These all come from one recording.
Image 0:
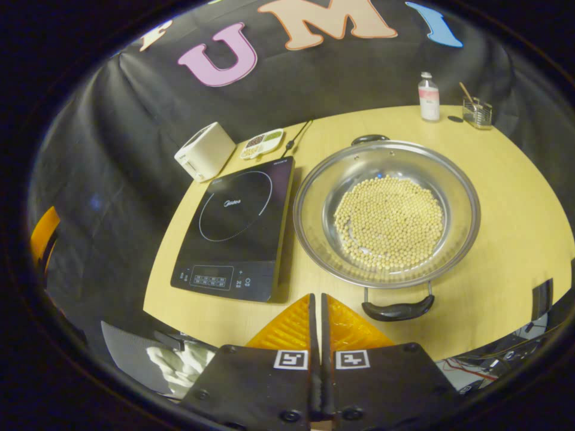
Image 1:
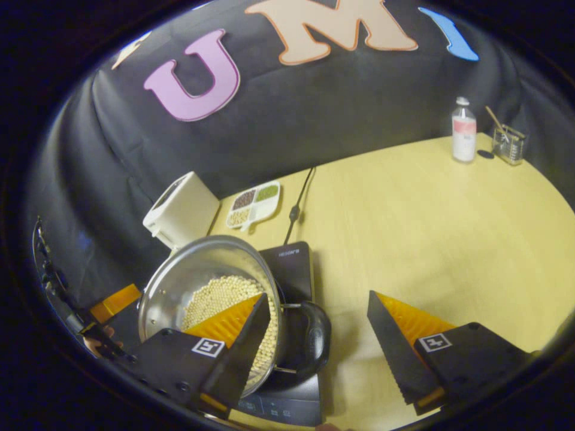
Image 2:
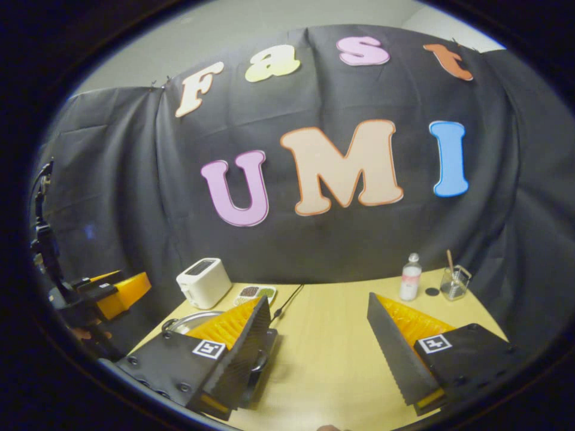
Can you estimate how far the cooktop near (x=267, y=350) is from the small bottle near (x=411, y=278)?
approximately 0.475 m
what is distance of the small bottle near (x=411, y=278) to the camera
approximately 0.463 m
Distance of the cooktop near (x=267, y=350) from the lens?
approximately 0.374 m
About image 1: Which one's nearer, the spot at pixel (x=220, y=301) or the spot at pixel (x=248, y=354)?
the spot at pixel (x=248, y=354)
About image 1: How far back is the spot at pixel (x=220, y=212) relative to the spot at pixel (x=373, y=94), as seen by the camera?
approximately 0.237 m
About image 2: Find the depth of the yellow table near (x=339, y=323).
approximately 0.485 m
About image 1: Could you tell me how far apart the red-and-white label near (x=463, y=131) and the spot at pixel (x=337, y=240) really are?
approximately 0.402 m
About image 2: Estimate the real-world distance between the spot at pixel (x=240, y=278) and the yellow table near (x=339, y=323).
approximately 0.490 m
